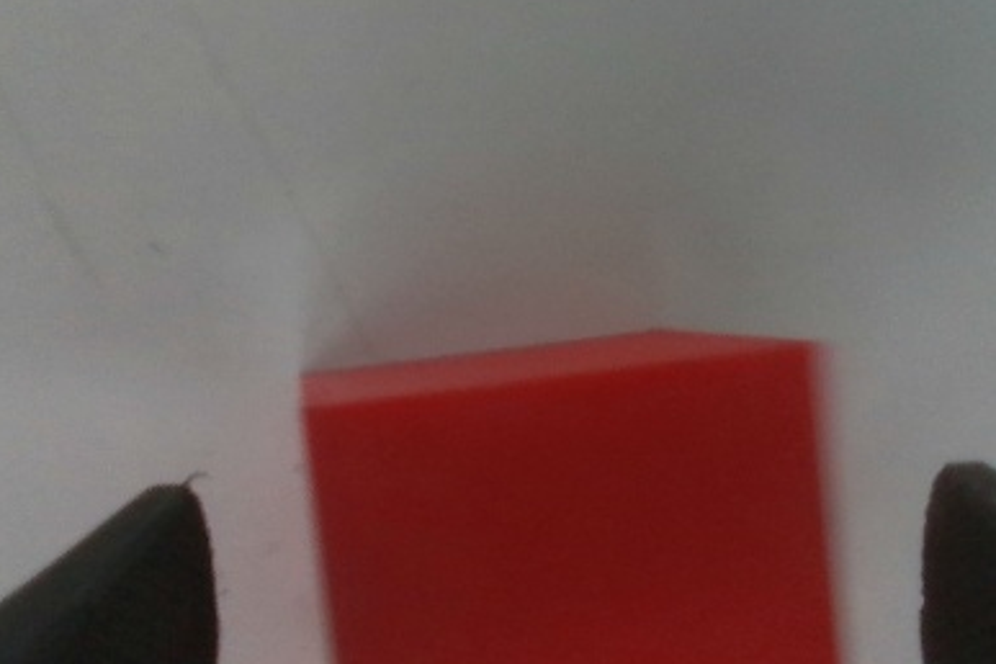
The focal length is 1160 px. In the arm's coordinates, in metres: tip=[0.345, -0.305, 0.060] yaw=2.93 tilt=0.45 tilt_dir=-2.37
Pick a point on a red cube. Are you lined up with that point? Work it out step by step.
Red cube: at (580, 536)
Going straight down, the gripper lands at: (565, 569)
Offset right in the picture: about 0.001 m
Offset up in the picture: about 0.004 m
Picture right, in the arm's axes = (cos(yaw), sin(yaw)) = (cos(2.93), sin(2.93)) = (-0.978, 0.210)
Picture up, in the arm's axes = (-sin(yaw), cos(yaw)) = (-0.210, -0.978)
Move = offset right * picture right + offset up * picture up = 0.001 * (-0.978, 0.210) + 0.004 * (-0.210, -0.978) = (-0.002, -0.004) m
New position = tip + move = (0.345, -0.305) + (-0.002, -0.004) = (0.343, -0.309) m
Length of the move = sqrt((-0.002)^2 + (-0.004)^2) = 0.004 m
Lined up (within 0.02 m)? 0.004 < 0.02, so yes
